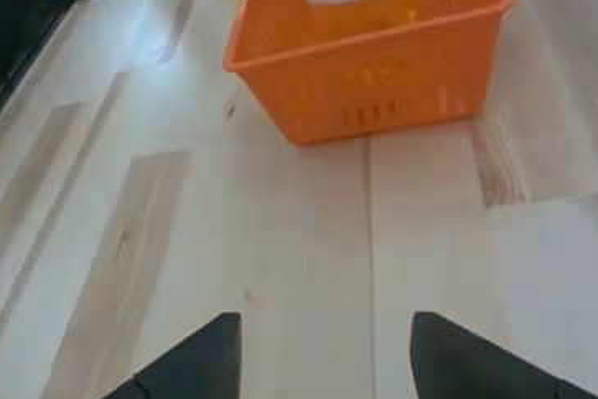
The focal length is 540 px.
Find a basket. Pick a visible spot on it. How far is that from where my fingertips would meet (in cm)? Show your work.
Where the fingertips would meet: at (330, 331), depth ≈ 10.9 cm
Basket: at (397, 78), depth ≈ 22.2 cm
Forward = object depth - fingertip depth = 22.2 - 10.9 = 11.3 cm
Right of the fingertips ≈ 3.9 cm
Down from the fingertips ≈ -8.6 cm
Straight-line distance = √(forward² + right² + down²) = √(11.3² + 3.9² + (-8.6)²) = 14.7 cm
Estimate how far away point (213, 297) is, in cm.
22.1
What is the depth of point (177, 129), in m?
0.309
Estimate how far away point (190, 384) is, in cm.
7.1
